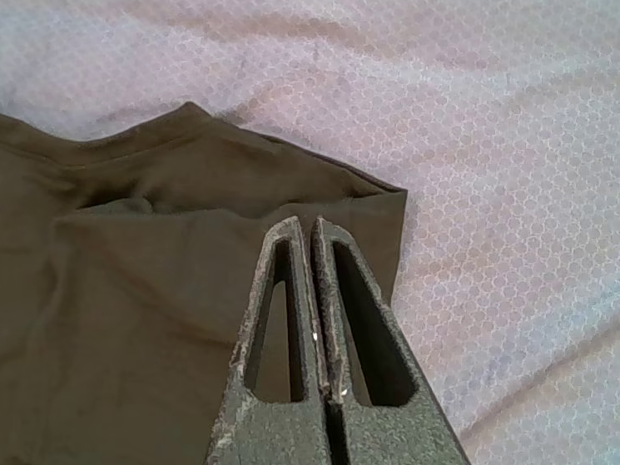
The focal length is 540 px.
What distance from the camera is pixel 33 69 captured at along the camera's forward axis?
378 mm

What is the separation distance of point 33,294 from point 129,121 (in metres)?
0.133

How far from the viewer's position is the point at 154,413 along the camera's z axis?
31.9 centimetres

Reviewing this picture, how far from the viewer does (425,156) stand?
34.7 cm

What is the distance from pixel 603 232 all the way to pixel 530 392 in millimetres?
104

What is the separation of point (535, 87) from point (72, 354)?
0.336 meters

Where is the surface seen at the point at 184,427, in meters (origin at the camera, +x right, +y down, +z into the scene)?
(-0.076, 0.118, 0.318)

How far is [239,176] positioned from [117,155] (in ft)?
0.274

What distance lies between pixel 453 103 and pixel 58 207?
0.266m

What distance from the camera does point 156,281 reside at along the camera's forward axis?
0.322 metres

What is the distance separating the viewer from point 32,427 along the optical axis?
317mm

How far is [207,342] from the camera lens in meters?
0.328

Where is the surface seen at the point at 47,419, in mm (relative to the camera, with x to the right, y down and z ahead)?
(-163, 116, 318)

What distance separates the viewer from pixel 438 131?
1.147ft

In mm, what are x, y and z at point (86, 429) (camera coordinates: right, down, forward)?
(-137, 121, 316)

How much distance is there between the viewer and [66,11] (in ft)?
1.264

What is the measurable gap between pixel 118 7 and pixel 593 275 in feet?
1.195

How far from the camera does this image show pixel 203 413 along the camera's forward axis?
1.053ft
